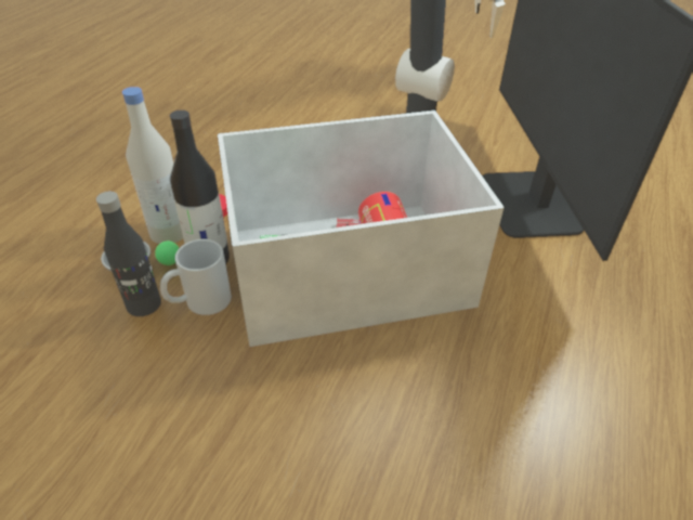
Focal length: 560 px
camera depth of the monitor at (589, 111) ... 92.7cm
camera depth of the surface at (130, 14) ... 198.3cm
depth reading for the mug at (201, 283) ... 91.4cm
distance to the surface at (56, 34) minus distance to the bottle at (128, 259) ... 97.4cm
the ball at (167, 252) depth value ... 102.4cm
3D distance between the surface at (258, 221) and the surface at (130, 14) ... 130.8cm
